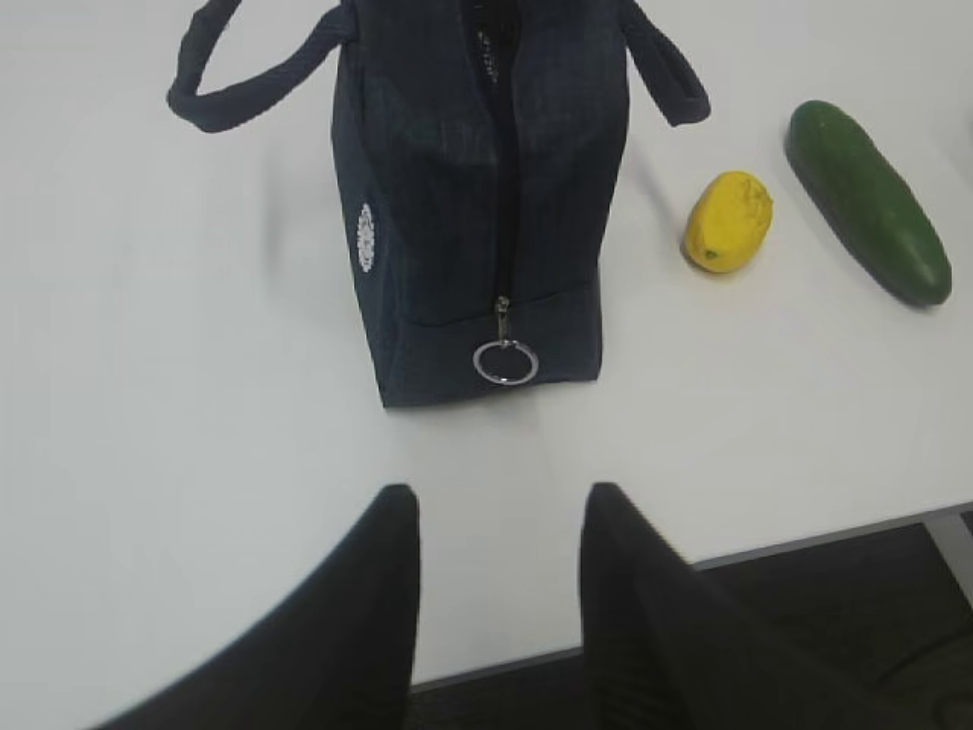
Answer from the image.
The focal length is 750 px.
The estimated length of the lemon is 2.8 inches.
The depth at the lunch bag is 12.1 inches.
The distance from the camera to the cucumber is 19.8 inches.
